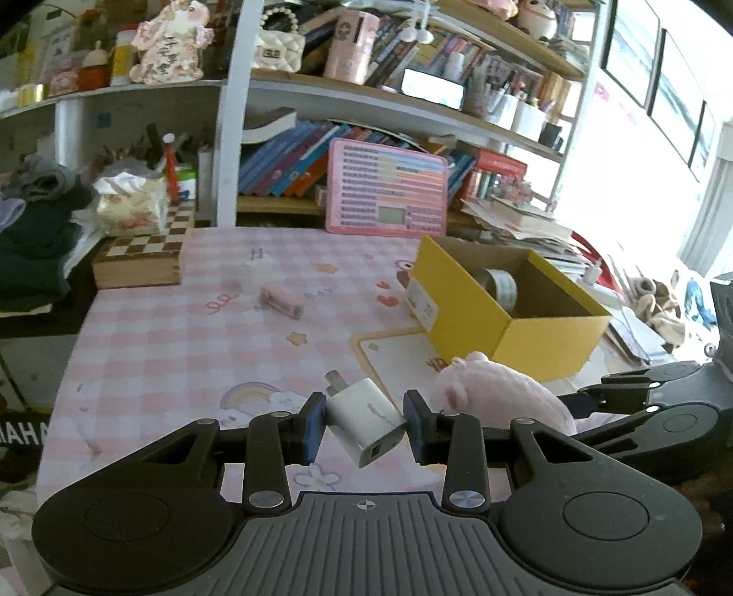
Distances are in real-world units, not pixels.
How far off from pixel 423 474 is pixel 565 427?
0.528 ft

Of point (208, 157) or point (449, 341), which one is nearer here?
point (449, 341)

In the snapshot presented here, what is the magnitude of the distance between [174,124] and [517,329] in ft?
3.027

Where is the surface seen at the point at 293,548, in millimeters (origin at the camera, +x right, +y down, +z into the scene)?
(-13, 39, 47)

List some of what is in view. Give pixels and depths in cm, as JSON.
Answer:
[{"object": "blurred white plug", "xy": [254, 268], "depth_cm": 46.0}, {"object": "white plug-in charger", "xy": [367, 420], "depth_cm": 13.1}, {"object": "pink checked table", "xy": [183, 330], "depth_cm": 38.4}, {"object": "chessboard case", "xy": [142, 259], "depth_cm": 41.3}]

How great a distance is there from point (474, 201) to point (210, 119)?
0.772 m

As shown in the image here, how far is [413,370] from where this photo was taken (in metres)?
0.418

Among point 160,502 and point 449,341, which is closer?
point 160,502

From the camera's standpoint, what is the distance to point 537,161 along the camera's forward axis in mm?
1083

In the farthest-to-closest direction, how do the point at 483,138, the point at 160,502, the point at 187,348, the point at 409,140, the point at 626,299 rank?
the point at 626,299, the point at 483,138, the point at 409,140, the point at 187,348, the point at 160,502

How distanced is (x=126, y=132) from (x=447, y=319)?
36.48 inches

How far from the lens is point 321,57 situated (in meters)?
0.569

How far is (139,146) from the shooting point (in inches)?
25.69

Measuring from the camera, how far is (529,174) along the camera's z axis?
3.618 ft

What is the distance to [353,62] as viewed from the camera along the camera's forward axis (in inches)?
21.35

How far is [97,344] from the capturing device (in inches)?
12.71

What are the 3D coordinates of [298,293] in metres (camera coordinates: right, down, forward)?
(-0.105, -0.036, 0.508)

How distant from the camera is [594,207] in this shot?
4.724 feet
